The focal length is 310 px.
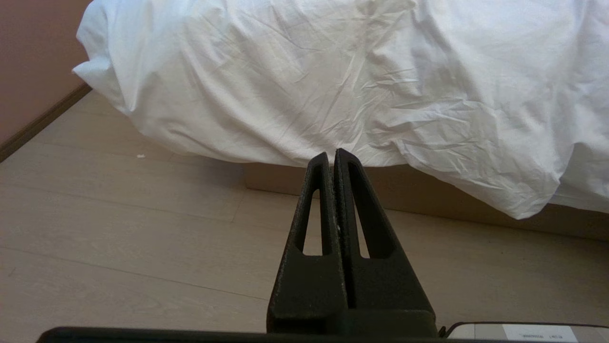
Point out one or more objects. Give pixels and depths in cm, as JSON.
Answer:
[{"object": "low wide bed", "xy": [428, 193], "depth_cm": 85.1}]

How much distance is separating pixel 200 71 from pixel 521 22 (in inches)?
20.15

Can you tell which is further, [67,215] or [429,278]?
[67,215]

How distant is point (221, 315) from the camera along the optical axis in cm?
73.2

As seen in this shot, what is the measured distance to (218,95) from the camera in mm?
576

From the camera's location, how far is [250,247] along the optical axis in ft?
2.804

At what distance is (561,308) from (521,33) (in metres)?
0.670

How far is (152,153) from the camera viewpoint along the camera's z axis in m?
1.116

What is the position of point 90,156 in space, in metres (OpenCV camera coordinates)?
(-0.773, -0.072, 1.111)

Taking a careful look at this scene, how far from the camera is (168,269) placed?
2.661 feet

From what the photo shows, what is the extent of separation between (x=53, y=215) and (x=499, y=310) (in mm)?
1256

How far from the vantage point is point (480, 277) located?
79.3 cm

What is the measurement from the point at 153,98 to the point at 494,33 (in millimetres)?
589

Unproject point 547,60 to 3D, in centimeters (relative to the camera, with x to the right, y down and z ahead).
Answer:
(34.2, -16.4, 43.8)

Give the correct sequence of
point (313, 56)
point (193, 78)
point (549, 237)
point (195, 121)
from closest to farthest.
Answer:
point (313, 56), point (193, 78), point (195, 121), point (549, 237)

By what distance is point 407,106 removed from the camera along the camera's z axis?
0.537 meters

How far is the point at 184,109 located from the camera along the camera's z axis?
1.983 feet

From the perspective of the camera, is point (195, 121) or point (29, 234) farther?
point (29, 234)
